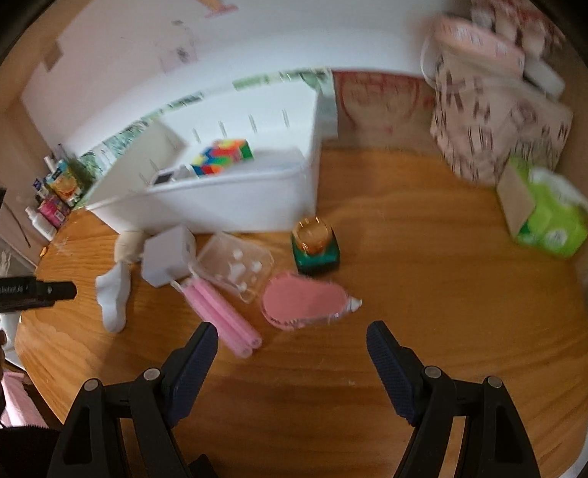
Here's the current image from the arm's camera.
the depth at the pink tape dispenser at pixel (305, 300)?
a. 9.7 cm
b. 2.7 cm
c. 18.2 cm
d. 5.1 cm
c
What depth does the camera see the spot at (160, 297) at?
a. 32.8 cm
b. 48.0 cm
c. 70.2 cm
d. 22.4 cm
d
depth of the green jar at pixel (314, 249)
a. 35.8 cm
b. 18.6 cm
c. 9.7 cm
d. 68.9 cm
b
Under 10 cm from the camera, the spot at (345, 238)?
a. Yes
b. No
b
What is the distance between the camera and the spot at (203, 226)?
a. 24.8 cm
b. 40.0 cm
a
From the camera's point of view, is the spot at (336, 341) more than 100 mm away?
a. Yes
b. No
a
